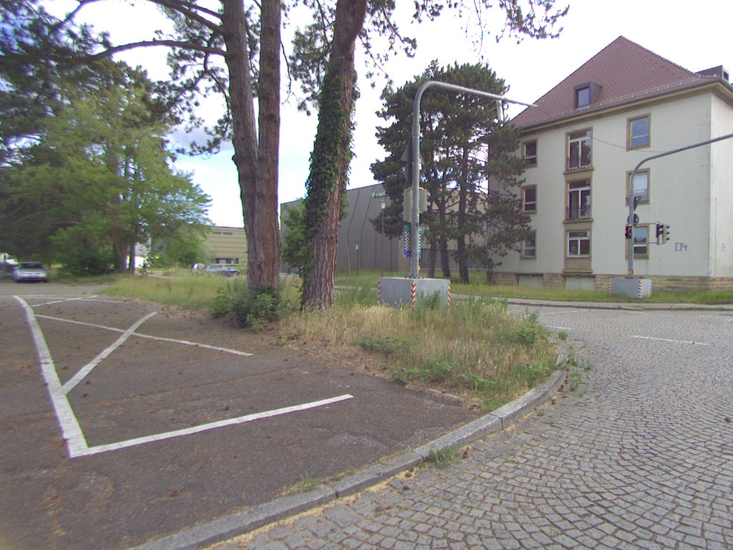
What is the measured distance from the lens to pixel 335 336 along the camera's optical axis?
322 inches

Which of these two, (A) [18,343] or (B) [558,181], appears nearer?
(A) [18,343]

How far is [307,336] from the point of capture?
27.5 ft

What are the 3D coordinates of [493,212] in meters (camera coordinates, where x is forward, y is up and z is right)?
(32.62, 4.19, 8.82)

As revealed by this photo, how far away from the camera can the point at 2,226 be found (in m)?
37.5

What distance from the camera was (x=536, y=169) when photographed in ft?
119

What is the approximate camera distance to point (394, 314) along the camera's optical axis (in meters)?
10.9

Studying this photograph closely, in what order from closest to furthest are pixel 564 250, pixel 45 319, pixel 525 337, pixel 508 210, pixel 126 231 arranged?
pixel 525 337, pixel 45 319, pixel 508 210, pixel 564 250, pixel 126 231

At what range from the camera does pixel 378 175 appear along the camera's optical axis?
36.3 m

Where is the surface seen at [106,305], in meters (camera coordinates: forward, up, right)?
(14.03, -0.81, -7.28)

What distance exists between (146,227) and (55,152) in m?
8.72

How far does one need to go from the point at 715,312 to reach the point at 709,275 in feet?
45.5

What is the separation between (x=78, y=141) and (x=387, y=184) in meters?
22.4

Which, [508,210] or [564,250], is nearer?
[508,210]

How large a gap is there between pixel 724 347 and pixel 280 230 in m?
9.31

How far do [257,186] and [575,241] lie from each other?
31.4 meters

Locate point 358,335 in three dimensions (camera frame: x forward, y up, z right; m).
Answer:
(8.24, -0.99, -0.12)

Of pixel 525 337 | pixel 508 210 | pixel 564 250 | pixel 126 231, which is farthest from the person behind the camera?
pixel 126 231

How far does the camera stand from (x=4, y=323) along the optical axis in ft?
31.9

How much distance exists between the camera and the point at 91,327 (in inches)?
373

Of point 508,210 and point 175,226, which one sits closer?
point 508,210

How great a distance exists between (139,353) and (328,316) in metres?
3.84

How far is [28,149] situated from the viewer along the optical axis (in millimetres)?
37291
